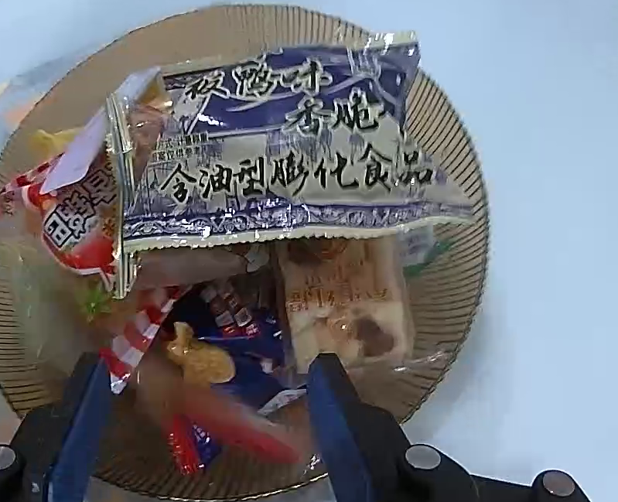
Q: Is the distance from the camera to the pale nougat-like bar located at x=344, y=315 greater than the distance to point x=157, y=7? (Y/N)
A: N
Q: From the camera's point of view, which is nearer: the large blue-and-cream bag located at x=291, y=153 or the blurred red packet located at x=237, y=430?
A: The large blue-and-cream bag is closest.
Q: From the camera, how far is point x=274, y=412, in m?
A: Approximately 0.213 m.
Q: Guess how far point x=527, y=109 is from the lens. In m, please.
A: Depth: 0.314 m.
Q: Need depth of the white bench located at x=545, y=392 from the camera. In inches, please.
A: 9.7 in from the camera.
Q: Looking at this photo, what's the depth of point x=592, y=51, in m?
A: Looks like 0.332 m.
